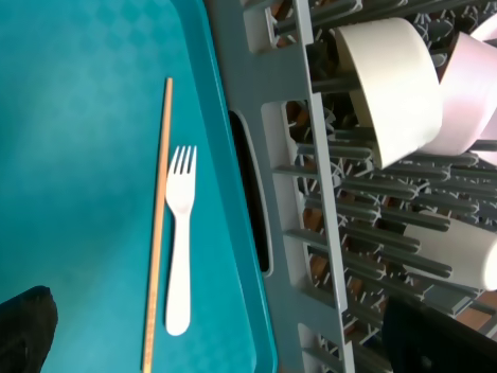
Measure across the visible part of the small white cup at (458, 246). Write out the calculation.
Physical size ≈ 6.6 cm
Endpoints: (450, 282), (464, 222)
Size in the image = √((464 - 450)² + (282 - 222)²) = 62 px
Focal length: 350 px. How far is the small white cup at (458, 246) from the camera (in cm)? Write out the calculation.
Depth = focal length × physical size / size in the image = 350 × 6.6 / 62 = 37.3 cm
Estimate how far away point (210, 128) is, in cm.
28.5
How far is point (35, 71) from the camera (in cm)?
22.1
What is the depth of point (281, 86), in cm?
22.8
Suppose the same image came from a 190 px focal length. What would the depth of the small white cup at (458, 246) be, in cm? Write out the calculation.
Depth = focal length × physical size / size in the image = 190 × 6.6 / 62 = 20.2 cm
